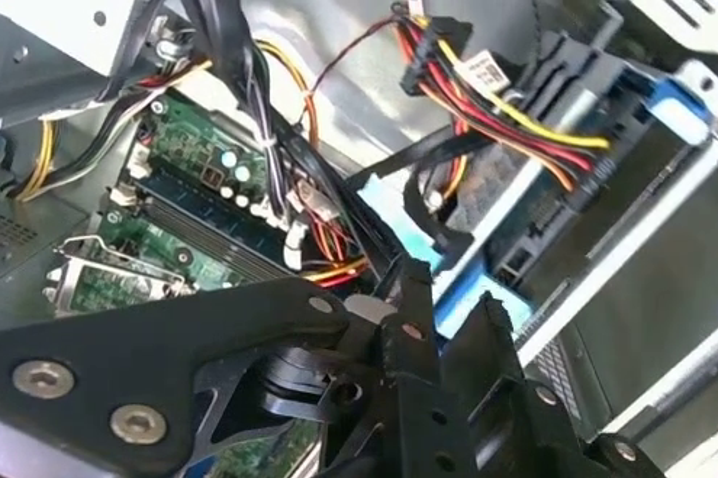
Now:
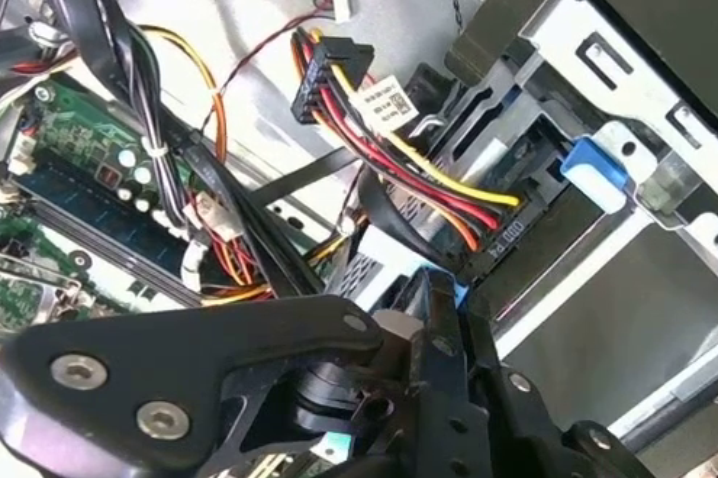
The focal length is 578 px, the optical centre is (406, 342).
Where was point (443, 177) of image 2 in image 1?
[539, 128]
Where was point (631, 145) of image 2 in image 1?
[710, 81]
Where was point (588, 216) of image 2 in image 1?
[670, 152]
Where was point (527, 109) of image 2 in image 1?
[609, 65]
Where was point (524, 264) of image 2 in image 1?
[613, 201]
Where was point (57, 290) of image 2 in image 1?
[164, 285]
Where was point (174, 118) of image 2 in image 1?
[279, 113]
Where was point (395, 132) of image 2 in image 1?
[495, 94]
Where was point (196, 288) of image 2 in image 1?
[297, 266]
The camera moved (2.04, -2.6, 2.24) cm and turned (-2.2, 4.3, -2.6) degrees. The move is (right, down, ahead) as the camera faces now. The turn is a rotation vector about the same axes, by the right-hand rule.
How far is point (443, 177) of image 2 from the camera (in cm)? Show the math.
In image 1: (539, 128)
Lens distortion: small
With the camera's turn undone = (539, 128) rotated by (2.2, -4.3, 2.6) degrees = (506, 111)
Parallax in y = 111 - 177 = -66 px
Pixels from centre = 111 - 342 = -231 px
Depth = (focal length * move down - pixels from centre * move ahead) / parallax = (578 * (-2.6) - (-231) * 2.24) / (-66) = (-1502.8 - (-517.44)) / (-66) = -985.36 / (-66) = 14.9 cm
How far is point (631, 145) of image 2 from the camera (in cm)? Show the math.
In image 1: (710, 81)
Lens distortion: small
With the camera's turn undone = (710, 81) rotated by (2.2, -4.3, 2.6) degrees = (673, 77)
Parallax in y = 77 - 145 = -68 px
Pixels from centre = 77 - 342 = -265 px
Depth = (focal length * move down - pixels from centre * move ahead) / parallax = (578 * (-2.6) - (-265) * 2.24) / (-68) = (-1502.8 - (-593.6)) / (-68) = -909.2 / (-68) = 13.4 cm
